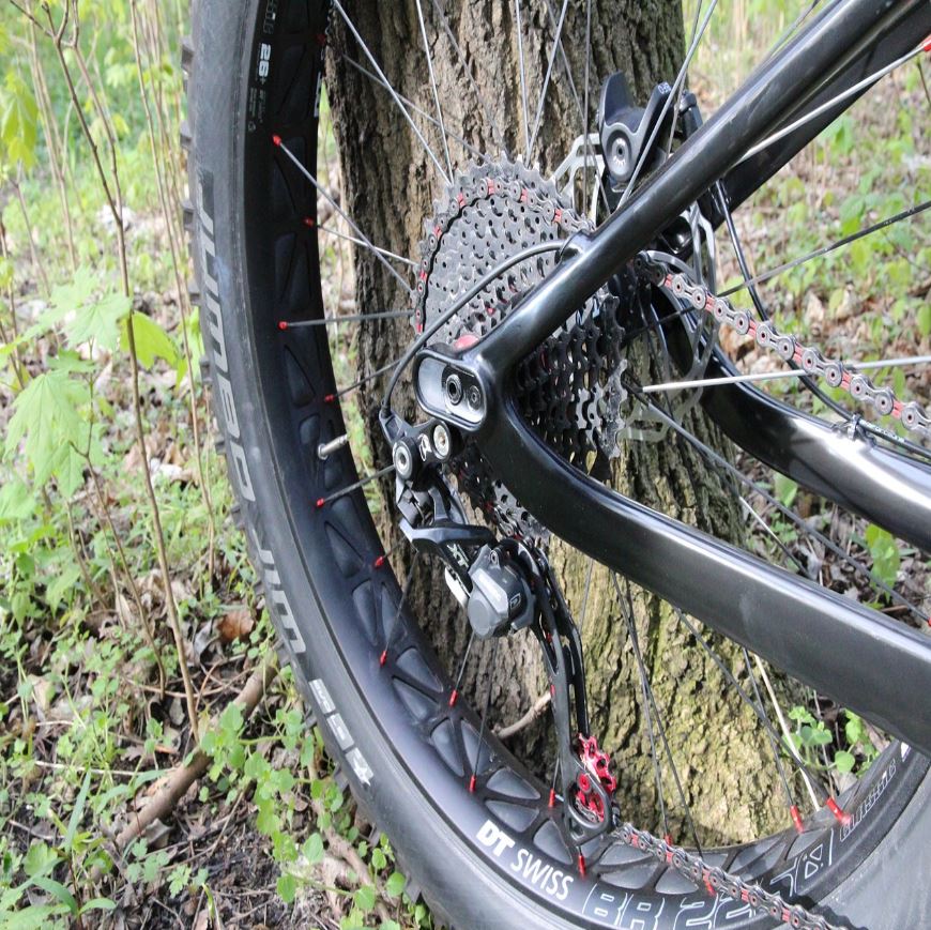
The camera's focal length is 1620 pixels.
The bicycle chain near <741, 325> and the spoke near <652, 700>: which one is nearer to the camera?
The bicycle chain is closer.
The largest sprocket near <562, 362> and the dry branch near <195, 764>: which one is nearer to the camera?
The largest sprocket is closer.
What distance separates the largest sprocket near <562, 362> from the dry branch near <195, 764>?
~39.5 cm
